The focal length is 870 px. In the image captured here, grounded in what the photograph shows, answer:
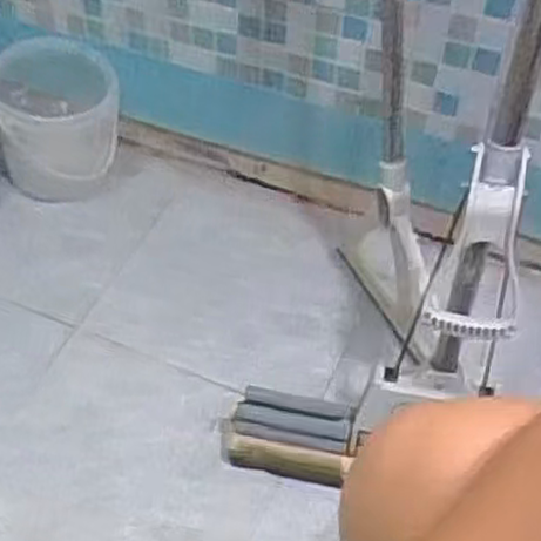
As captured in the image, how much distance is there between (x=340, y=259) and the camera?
1.11 m

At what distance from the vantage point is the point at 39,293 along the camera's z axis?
1.09 m

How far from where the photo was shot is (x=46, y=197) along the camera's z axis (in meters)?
1.20

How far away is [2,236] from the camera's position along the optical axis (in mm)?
1172

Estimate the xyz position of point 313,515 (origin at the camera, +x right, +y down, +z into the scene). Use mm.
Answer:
(45, 254, 882)

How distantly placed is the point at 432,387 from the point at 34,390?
46.3cm

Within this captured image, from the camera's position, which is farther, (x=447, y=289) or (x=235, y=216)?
(x=235, y=216)

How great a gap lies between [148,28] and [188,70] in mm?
70

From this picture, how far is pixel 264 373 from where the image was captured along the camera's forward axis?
3.261 feet

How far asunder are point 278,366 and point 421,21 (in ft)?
1.29

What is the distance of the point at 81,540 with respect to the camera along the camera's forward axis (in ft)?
2.78

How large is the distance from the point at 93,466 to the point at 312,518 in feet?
0.79

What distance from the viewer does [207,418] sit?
3.126 feet

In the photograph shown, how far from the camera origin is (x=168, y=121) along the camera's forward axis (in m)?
1.21

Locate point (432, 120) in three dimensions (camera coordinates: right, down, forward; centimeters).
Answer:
(18.2, -16.5, 103.8)

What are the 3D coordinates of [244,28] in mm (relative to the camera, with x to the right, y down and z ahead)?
(-32, -278, 1079)

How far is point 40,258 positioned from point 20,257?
1.02 inches

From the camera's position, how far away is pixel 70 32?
3.934 feet

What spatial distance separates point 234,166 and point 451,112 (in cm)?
31.7
